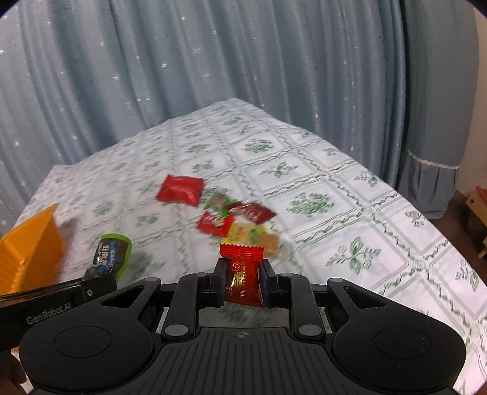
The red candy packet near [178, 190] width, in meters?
The red candy packet near [178, 190] is approximately 0.038 m in width.
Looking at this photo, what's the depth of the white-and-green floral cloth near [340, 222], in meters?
In this image, the depth of the white-and-green floral cloth near [340, 222] is roughly 0.224 m.
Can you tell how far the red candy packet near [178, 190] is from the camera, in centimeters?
From where the picture was taken, the red candy packet near [178, 190] is about 30.6 cm away.
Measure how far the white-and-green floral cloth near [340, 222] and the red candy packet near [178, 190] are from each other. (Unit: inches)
The real-world distance between the white-and-green floral cloth near [340, 222] and the red candy packet near [178, 190] is approximately 8.4 in.
